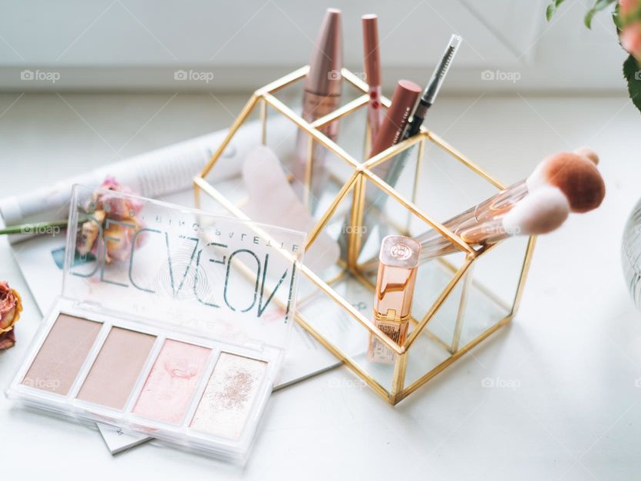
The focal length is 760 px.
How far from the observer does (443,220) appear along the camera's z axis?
723mm

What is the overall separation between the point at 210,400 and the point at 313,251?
16 centimetres

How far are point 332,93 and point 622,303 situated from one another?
33 cm

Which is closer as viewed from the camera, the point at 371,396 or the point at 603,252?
the point at 371,396

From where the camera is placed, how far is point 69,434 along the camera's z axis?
0.57m

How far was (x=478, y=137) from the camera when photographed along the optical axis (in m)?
0.82

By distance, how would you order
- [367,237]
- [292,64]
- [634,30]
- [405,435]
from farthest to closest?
[292,64] → [367,237] → [405,435] → [634,30]

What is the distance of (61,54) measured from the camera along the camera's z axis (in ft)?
2.53

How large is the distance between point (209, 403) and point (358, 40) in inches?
16.7

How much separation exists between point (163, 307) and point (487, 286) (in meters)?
0.28

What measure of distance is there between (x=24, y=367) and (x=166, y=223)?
160 mm

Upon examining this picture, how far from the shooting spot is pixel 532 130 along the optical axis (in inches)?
32.6

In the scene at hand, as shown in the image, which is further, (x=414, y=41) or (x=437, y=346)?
(x=414, y=41)

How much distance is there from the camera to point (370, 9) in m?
0.78

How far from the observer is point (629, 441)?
0.59 meters

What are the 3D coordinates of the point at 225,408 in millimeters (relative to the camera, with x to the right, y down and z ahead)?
(-73, 128, 578)

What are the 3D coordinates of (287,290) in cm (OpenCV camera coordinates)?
(-3, 4, 64)

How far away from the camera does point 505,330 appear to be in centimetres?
67

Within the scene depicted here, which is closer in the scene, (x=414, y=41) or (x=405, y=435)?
(x=405, y=435)

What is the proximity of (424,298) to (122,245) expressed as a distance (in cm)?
27

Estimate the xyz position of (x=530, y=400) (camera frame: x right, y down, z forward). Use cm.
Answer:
(17, 13, 61)

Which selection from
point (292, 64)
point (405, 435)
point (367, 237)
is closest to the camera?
point (405, 435)

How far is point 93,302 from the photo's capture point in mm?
642
